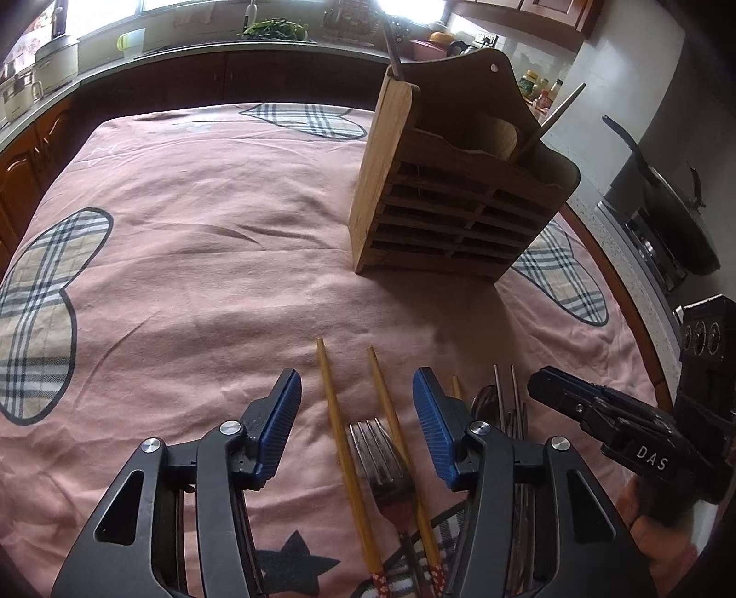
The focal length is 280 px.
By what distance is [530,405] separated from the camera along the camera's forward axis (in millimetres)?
180

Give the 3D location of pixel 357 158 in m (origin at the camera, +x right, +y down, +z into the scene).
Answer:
(0.003, -0.172, 0.311)

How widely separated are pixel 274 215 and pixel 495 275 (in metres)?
0.203

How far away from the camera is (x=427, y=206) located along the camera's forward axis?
0.167m

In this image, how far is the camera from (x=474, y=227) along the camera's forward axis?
18.7 centimetres

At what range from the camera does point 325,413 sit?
0.150m

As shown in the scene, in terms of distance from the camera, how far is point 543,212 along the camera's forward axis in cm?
17.5

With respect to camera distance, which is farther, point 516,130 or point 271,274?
point 271,274

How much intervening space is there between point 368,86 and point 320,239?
1.162 m

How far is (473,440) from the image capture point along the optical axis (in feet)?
0.235

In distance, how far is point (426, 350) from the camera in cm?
18.6

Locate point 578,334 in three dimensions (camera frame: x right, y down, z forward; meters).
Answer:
(0.245, 0.036, 0.237)

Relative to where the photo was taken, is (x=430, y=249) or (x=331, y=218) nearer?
(x=430, y=249)

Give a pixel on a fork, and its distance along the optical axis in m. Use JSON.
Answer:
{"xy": [384, 460], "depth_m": 0.137}

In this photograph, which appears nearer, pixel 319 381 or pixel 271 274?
pixel 319 381

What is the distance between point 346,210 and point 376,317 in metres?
0.113

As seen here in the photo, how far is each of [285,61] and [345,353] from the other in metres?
1.205

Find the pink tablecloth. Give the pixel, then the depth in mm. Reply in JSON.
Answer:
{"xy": [207, 276], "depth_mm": 177}

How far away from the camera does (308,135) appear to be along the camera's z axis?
0.324 m
